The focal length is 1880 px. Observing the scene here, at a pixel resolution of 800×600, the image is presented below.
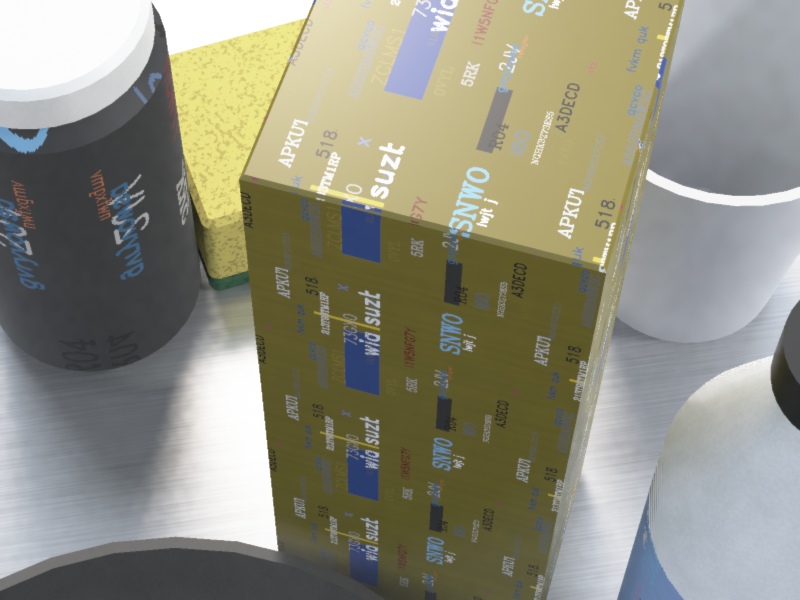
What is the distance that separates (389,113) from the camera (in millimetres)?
343

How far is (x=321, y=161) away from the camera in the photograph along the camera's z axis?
13.29 inches

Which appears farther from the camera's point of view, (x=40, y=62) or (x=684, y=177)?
(x=684, y=177)

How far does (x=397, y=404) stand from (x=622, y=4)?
0.095 meters

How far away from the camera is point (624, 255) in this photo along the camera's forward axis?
1.340ft

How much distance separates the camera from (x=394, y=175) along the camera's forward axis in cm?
33.6

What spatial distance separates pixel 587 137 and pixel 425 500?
11.7 centimetres

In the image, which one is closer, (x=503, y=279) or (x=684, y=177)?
(x=503, y=279)

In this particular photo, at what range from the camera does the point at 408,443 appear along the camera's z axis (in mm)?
405

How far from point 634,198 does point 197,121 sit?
21.7 cm

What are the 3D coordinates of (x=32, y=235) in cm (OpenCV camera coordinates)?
(-9.6, -1.7, 49.0)

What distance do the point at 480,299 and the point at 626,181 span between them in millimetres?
35

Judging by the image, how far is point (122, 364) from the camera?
55.2 centimetres

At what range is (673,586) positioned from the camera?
405mm

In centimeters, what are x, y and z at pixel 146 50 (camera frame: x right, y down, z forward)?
(-6.2, -6.1, 46.1)

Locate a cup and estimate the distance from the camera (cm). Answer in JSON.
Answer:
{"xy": [724, 149], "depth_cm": 57.6}

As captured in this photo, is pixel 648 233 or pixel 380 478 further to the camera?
pixel 648 233

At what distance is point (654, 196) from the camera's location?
0.490 m
